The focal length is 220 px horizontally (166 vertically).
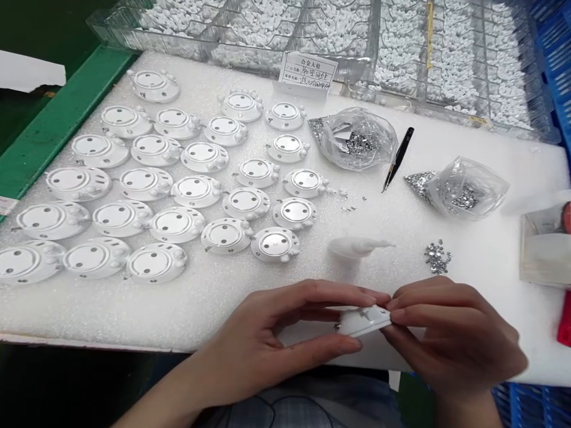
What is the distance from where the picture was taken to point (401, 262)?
0.206 meters

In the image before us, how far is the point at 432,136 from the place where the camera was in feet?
0.868

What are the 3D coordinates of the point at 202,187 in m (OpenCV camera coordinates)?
(-0.074, -0.032, 0.213)

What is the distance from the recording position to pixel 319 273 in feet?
0.672

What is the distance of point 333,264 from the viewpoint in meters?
0.207

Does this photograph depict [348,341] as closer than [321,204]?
Yes

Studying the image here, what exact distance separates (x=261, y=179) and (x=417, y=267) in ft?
0.650

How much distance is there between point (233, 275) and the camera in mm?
205

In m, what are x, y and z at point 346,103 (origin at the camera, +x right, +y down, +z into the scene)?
(0.078, -0.188, 0.272)

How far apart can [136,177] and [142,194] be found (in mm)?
21

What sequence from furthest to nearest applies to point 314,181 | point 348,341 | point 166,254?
1. point 314,181
2. point 166,254
3. point 348,341

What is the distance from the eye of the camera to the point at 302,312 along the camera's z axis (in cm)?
17.1

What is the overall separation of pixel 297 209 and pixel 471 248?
203mm

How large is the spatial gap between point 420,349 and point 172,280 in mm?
199

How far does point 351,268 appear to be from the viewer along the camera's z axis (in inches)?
8.08

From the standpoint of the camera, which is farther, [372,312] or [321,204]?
[321,204]

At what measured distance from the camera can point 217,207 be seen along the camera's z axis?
0.737 ft

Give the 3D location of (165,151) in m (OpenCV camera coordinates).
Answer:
(-0.109, -0.077, 0.224)

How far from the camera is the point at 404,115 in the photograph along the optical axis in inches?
10.66

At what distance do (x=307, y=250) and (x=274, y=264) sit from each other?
0.035 metres

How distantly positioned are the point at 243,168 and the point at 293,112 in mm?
107

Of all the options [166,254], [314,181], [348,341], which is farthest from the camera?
[314,181]
